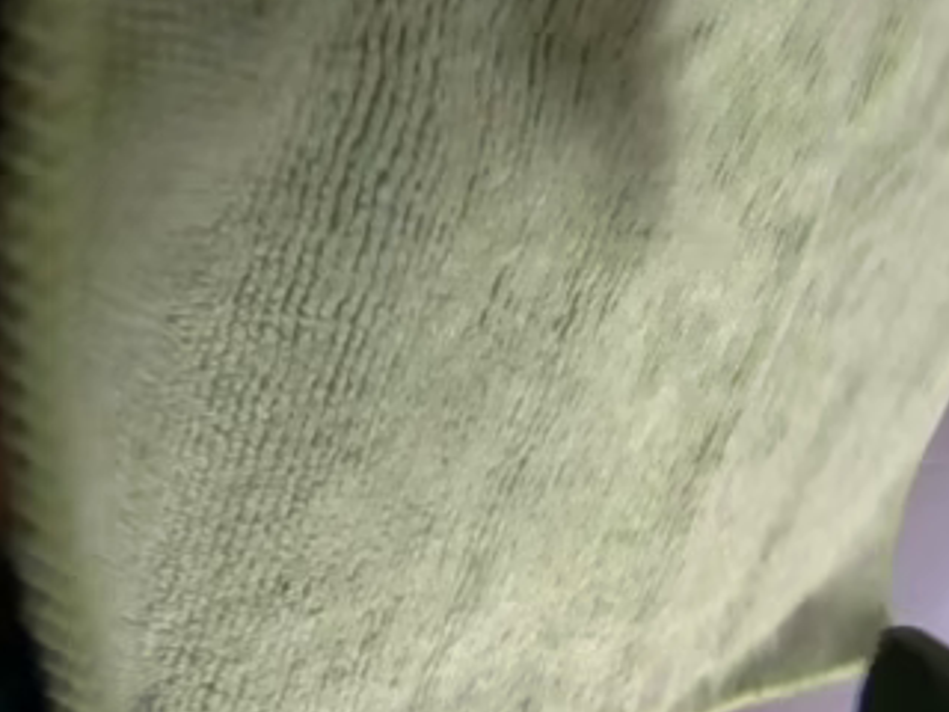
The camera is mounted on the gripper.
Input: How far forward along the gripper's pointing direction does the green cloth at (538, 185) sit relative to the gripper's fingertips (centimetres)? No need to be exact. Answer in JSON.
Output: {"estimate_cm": 4}
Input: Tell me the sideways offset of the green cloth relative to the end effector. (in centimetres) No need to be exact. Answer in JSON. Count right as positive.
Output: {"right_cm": 1}
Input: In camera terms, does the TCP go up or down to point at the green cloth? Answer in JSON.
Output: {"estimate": "up"}
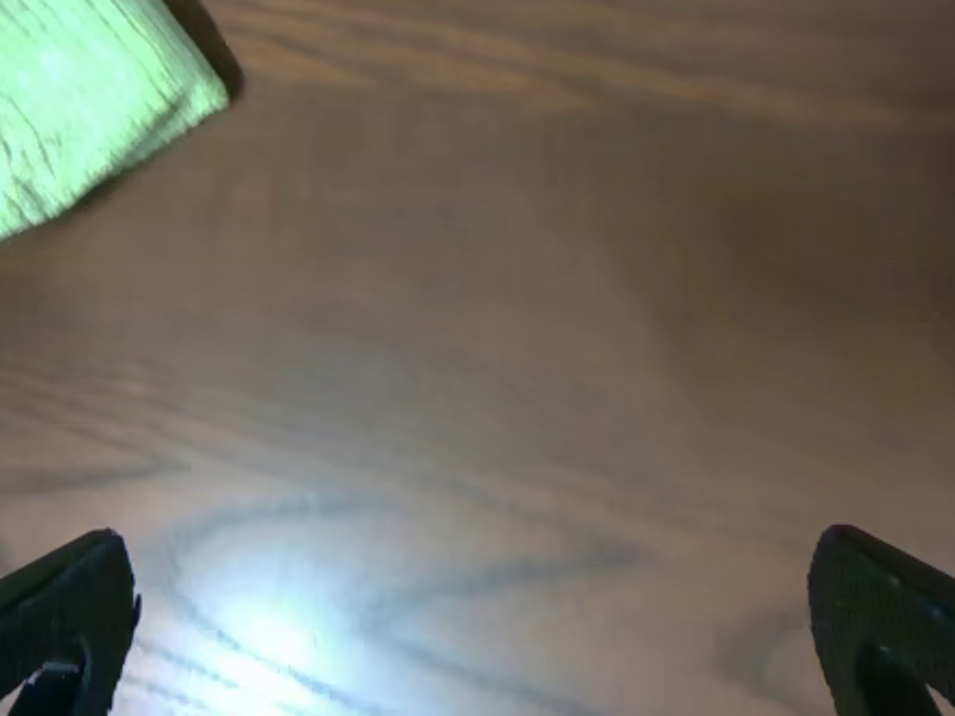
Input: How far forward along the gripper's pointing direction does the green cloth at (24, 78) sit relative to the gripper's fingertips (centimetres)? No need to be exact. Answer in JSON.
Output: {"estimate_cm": 25}
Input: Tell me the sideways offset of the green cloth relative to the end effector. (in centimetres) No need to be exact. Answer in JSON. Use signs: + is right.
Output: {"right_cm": -20}
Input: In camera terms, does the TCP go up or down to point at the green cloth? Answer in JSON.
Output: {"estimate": "up"}
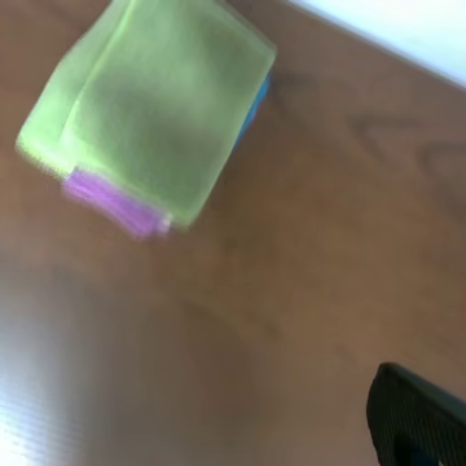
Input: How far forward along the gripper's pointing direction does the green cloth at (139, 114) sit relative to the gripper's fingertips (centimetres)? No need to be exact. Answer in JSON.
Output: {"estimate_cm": 22}
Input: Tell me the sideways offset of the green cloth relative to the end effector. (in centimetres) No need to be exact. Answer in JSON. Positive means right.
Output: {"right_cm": -2}
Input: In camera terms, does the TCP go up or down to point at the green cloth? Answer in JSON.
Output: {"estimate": "up"}
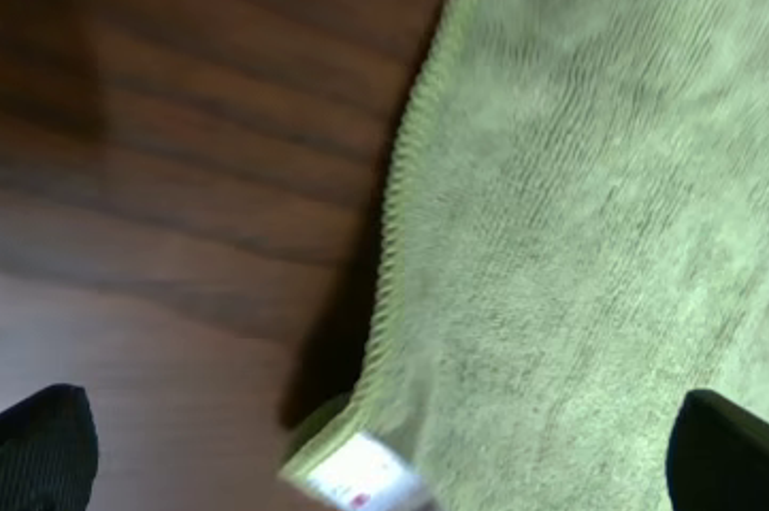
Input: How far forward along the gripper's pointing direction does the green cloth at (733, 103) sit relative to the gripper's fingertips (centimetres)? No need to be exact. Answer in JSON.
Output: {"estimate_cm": 11}
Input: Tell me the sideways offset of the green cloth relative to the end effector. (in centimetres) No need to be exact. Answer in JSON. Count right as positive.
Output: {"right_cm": 10}
